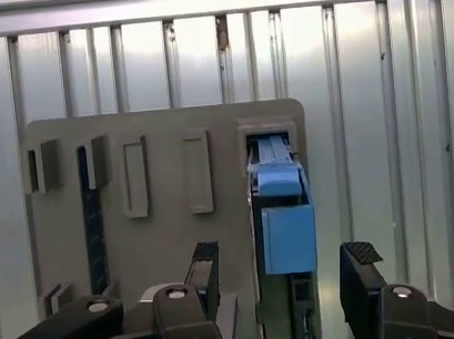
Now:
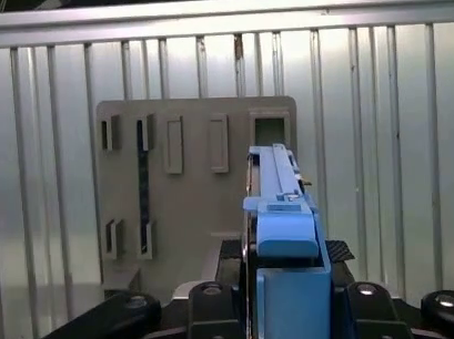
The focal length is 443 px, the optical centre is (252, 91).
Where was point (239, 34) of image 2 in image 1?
[222, 15]
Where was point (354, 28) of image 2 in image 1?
[383, 0]
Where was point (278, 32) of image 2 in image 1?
[276, 11]
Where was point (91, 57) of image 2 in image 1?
[18, 56]
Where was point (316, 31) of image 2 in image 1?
[331, 7]
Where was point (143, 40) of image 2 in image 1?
[89, 28]
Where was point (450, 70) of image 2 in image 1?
out of view
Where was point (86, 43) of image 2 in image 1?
[9, 36]
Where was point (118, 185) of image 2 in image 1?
[61, 234]
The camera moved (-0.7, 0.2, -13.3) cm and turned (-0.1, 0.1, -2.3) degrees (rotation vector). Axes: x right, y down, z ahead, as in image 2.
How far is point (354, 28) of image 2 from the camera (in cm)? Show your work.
In image 1: (383, 0)
Lens distortion: small
With the camera's turn undone = (383, 0) rotated by (0.1, -0.1, 2.3) degrees = (386, 5)
Shift in x = 386 − 354 = 32 px
Pixels from centre = 386 − 252 = 134 px
Depth = (focal length × move right − pixels from centre × move ahead) / shift = (443 × (-0.7) − 134 × (-13.3)) / 32 = (-310.1 − (-1782.2)) / 32 = 1472.1 / 32 = 46.0 cm
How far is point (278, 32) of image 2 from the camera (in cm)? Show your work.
In image 1: (276, 11)
Lens distortion: small
With the camera's turn undone = (276, 11) rotated by (0.1, -0.1, 2.3) degrees = (278, 11)
Shift in y = 11 − 32 = -21 px
Pixels from centre = 11 − 91 = -80 px
Depth = (focal length × move down − pixels from centre × move ahead) / shift = (443 × 0.2 − (-80) × (-13.3)) / (-21) = (88.6 − 1064) / (-21) = -975.4 / (-21) = 46.4 cm
